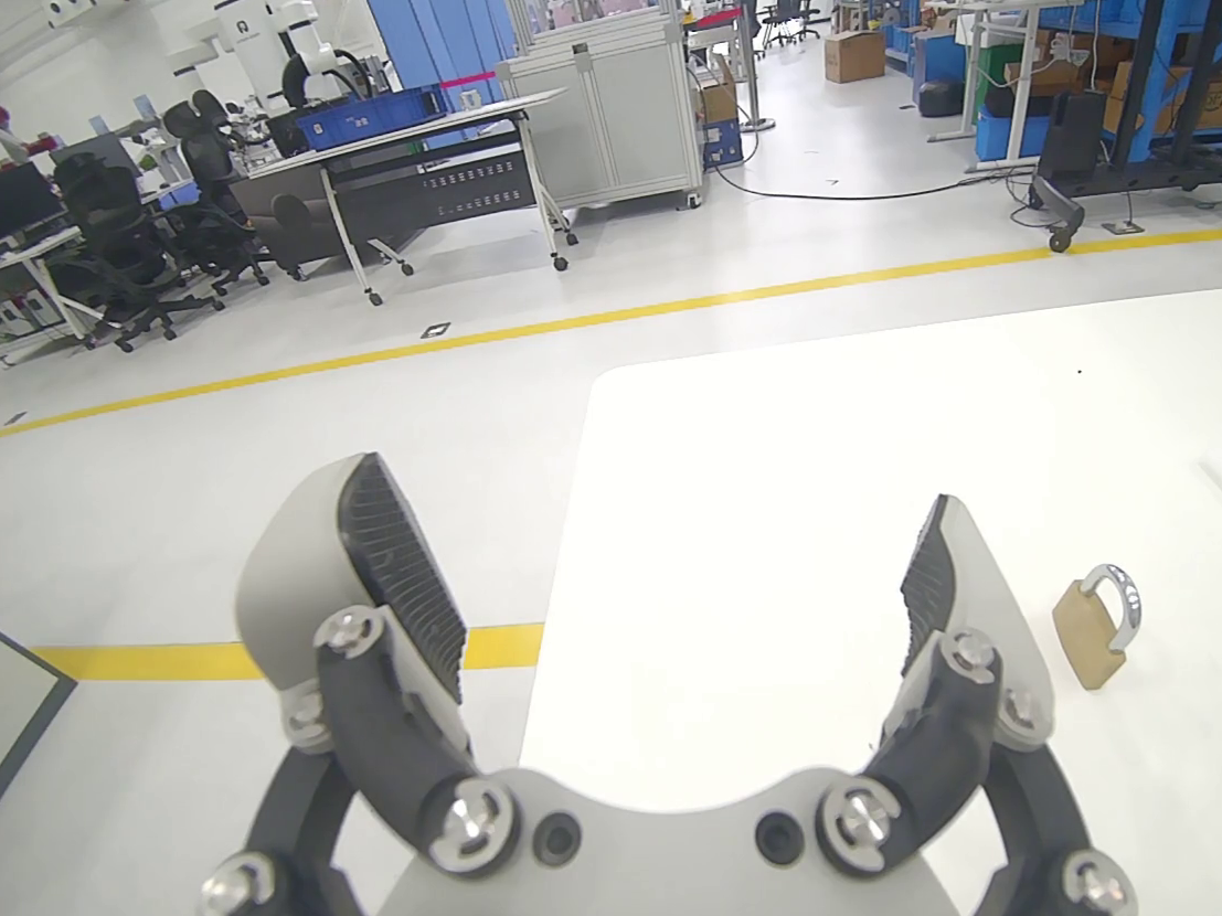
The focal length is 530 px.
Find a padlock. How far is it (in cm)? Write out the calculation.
Location: (1086, 639)
Edges: (1079, 580), (1122, 664)
Size in pixels = sqrt((1122 - 1079)^2 + (664 - 580)^2) = 94 px
Real size: about 4.3 cm
Distance from the camera = focal length * real size / size in pixels = 530 * 4.3 / 94 = 24.2 cm
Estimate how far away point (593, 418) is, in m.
0.477
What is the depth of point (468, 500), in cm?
156.9
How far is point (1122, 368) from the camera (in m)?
0.409
